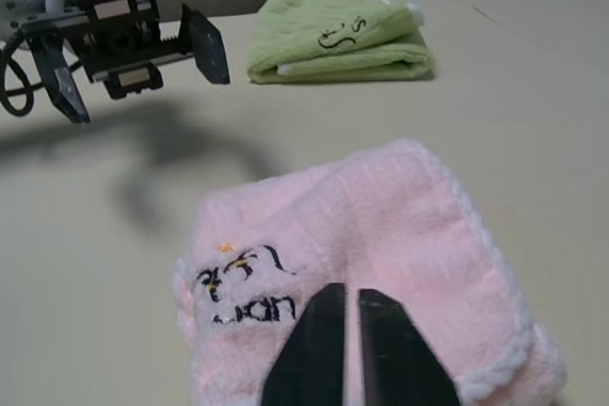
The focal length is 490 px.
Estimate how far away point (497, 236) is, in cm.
28.0
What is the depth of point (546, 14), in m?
0.627
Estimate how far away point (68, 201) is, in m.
0.315
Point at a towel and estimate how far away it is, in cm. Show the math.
Position in the image: (311, 37)
Endpoints: (253, 37), (419, 34)
Apparent size = sqrt((419 - 253)^2 + (37 - 34)^2) = 166 px
Real size ≈ 16.0 cm
Distance from the camera = focal length * real size / apparent size = 490 * 16.0 / 166 = 47.2 cm
